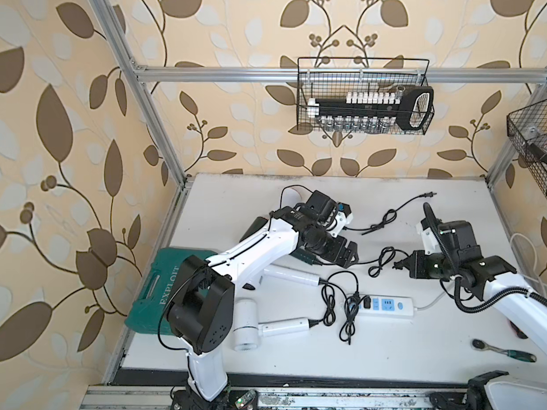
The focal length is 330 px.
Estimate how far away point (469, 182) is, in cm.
122.0
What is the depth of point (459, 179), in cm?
122.0
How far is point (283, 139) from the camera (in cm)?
113.7
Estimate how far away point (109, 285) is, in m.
0.860
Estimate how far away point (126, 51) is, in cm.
88.8
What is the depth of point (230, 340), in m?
0.832
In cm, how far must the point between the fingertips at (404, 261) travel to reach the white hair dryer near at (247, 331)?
44.1
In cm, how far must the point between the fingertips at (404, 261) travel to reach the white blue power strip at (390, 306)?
13.4
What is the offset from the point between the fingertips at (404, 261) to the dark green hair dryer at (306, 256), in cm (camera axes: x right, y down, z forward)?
-26.2, 0.3, 12.3
